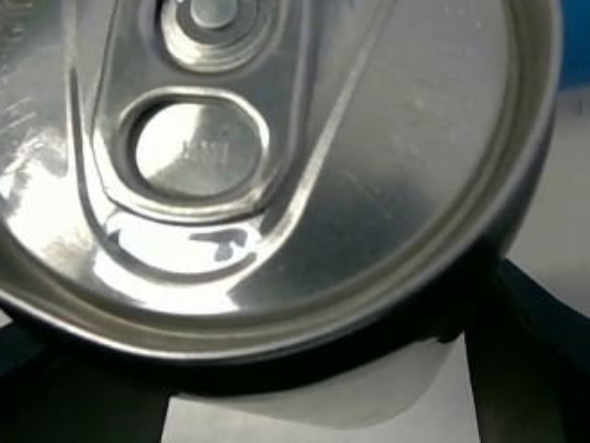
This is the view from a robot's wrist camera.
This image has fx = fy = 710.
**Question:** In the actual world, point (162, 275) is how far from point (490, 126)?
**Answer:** 4 centimeters

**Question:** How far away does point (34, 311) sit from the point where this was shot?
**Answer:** 8 centimeters

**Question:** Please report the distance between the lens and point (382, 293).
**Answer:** 8 centimeters

